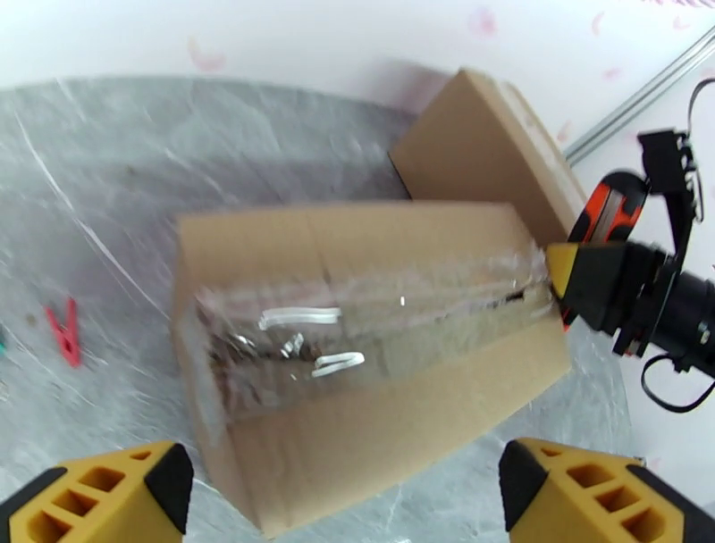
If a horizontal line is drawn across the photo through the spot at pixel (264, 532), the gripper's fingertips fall above it.
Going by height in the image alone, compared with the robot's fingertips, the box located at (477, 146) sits higher.
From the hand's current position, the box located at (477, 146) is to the right.
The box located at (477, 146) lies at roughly 366 mm from the camera.
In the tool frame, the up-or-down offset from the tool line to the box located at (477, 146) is 43 mm up.
